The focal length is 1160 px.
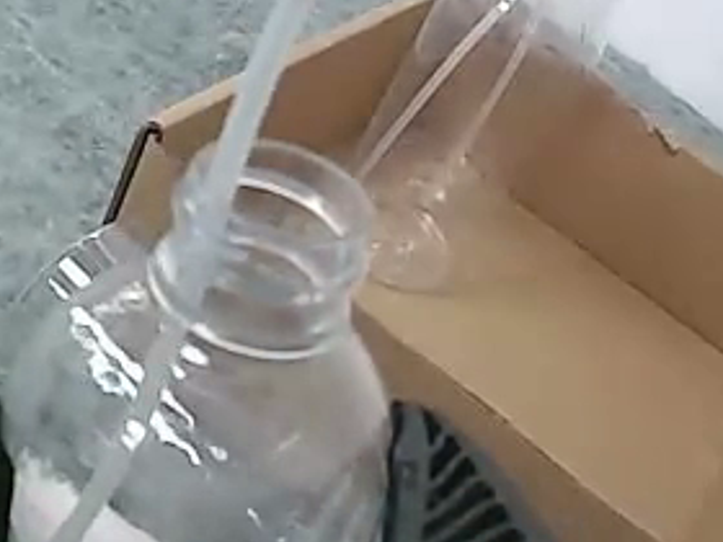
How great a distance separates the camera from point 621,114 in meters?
0.34

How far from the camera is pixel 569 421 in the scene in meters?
0.31

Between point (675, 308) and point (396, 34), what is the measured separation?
0.12 m

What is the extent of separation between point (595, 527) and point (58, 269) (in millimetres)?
134

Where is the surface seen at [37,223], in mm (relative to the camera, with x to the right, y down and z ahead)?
(-81, -12, 285)

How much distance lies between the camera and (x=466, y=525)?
108mm

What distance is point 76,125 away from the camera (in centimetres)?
31.7

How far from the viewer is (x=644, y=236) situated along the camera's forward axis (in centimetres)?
35.3

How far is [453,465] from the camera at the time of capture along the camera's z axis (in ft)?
0.38

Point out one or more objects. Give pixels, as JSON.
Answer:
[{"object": "open clear bottle", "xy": [202, 406]}]

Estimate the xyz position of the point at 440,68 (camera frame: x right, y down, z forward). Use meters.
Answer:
(0.021, -0.053, 0.306)

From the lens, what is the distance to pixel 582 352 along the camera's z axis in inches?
13.11

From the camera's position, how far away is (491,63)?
0.959 feet

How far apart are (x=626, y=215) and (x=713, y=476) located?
0.256ft

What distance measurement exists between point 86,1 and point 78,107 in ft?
0.18
